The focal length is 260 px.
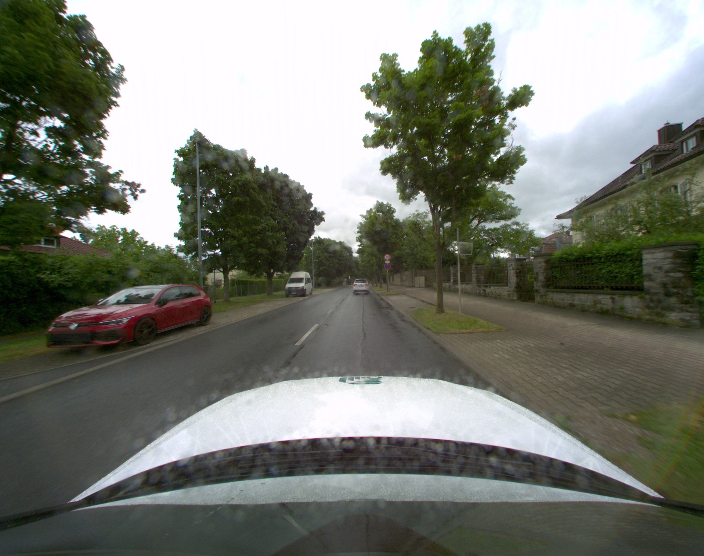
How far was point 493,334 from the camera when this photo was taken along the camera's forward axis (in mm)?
6389

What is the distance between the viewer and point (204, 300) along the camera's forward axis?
29.6ft

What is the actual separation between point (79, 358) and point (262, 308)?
878 cm

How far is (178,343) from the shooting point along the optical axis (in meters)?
6.59

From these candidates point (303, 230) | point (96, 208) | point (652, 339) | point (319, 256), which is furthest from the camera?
point (319, 256)

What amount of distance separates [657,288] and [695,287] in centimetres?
58

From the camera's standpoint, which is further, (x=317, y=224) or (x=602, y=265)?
(x=317, y=224)

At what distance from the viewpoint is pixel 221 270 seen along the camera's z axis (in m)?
18.0

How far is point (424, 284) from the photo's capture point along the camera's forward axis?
34550 millimetres

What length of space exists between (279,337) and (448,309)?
22.4 feet

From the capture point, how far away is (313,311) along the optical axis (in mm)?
12678

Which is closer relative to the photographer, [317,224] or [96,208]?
[96,208]

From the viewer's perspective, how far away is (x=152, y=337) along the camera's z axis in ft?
21.7

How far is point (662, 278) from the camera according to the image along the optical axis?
640 centimetres

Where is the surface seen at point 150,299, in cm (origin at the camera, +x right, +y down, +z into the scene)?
(-652, 71, 829)

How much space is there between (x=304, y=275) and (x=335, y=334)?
19.5 metres

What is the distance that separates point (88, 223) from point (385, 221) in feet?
68.3

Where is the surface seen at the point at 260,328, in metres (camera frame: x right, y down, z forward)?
(-3.04, 1.64, 8.34)

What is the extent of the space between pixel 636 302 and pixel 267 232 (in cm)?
1764

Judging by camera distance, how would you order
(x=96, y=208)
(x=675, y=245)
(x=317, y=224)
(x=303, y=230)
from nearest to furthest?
(x=675, y=245)
(x=96, y=208)
(x=303, y=230)
(x=317, y=224)

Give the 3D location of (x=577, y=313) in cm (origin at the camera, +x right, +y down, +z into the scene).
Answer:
(697, 115, 833)

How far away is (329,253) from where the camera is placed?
175 ft

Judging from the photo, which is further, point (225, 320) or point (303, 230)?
point (303, 230)
